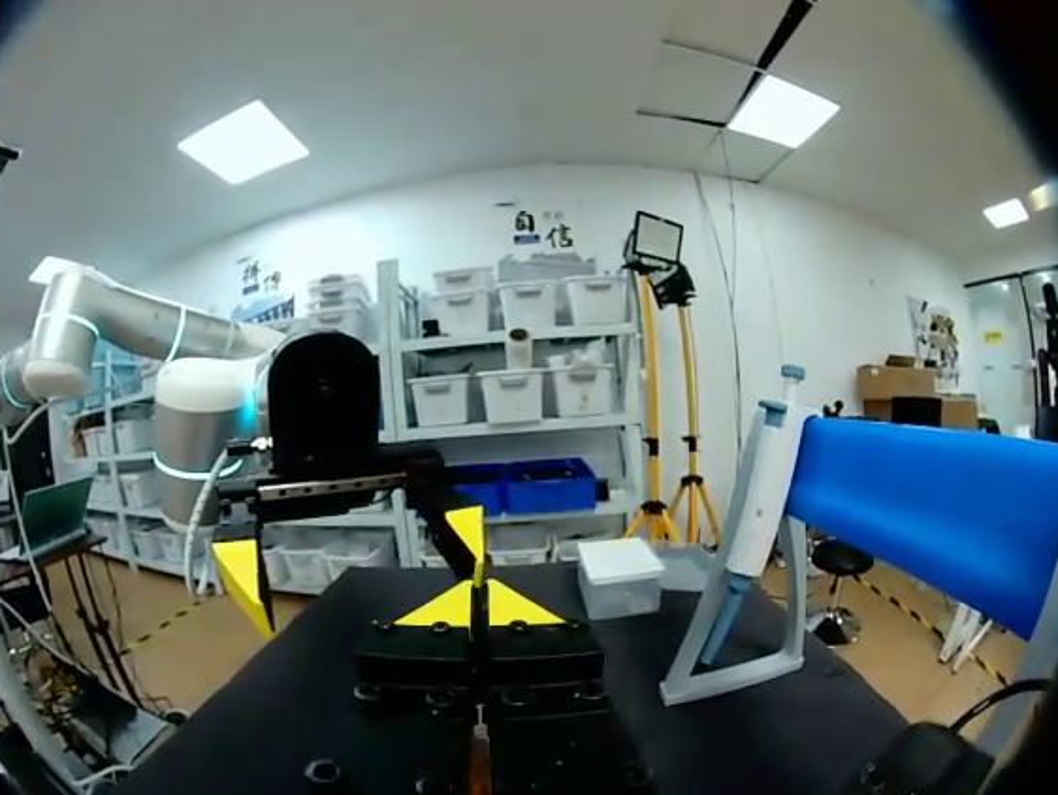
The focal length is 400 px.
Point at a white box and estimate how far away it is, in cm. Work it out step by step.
Position in the image: (509, 390)
Edge pixels: (484, 396), (541, 396)
Apparent size = 541 - 484 = 57 px
Physical size ≈ 24.7 cm
Depth = focal length × physical size / apparent size = 400 × 24.7 / 57 = 173.3 cm
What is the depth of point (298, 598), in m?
2.07
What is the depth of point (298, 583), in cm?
200.4
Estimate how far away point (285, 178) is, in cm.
191.8
